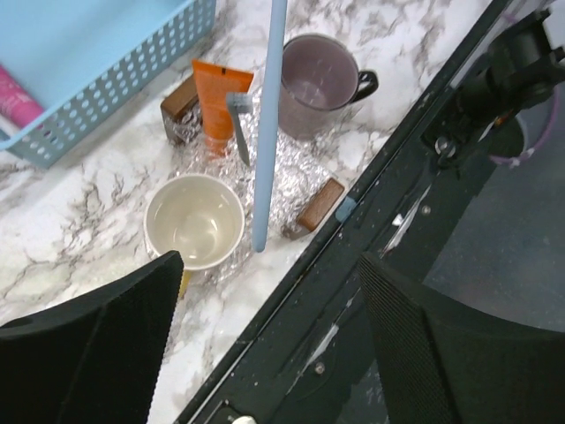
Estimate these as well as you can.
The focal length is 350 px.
Of the two candidates, the purple cup located at (322, 79) and the cream cup located at (195, 216), the one nearest the TCP is the cream cup.
Of the two candidates, the tray located at (83, 55) and the toothbrush located at (271, 86), the one nearest the TCP is the toothbrush.
